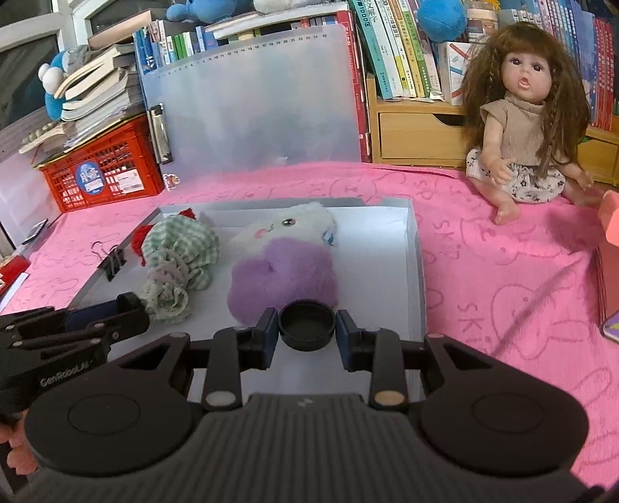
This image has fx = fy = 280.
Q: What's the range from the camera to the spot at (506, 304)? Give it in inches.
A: 7.1
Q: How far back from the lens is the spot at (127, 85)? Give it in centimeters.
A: 33.9
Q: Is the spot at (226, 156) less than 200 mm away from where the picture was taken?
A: no
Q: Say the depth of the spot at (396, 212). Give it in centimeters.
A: 26.1
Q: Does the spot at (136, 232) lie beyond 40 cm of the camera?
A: no
